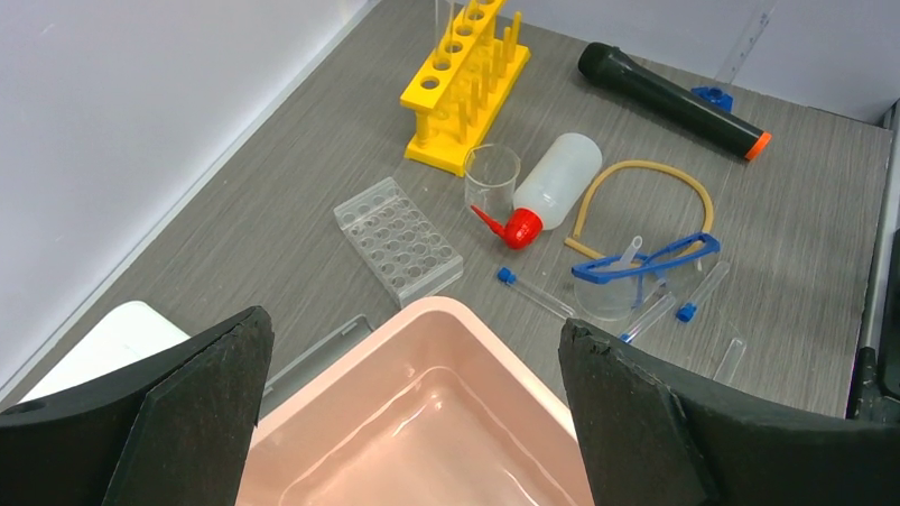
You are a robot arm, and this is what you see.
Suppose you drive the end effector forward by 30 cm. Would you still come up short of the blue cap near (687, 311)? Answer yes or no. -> No
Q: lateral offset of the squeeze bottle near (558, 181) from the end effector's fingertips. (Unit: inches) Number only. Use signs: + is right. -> 5.7
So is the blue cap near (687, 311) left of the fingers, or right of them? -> right
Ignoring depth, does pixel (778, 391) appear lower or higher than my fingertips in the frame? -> Lower
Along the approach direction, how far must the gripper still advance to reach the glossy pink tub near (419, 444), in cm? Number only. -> 7.4
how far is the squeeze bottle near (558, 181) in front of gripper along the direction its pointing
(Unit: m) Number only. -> 0.312
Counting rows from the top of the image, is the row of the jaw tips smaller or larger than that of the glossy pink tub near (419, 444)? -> Smaller
